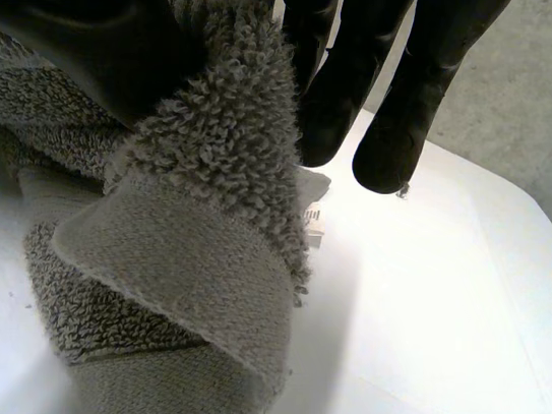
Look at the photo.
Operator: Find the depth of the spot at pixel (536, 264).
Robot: 15.7 inches.
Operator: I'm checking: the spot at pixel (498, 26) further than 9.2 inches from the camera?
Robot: Yes.
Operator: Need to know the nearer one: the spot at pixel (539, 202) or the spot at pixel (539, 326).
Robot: The spot at pixel (539, 326).
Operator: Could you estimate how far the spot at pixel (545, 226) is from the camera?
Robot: 20.2 inches.
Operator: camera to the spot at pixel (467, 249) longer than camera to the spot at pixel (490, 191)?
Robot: No.
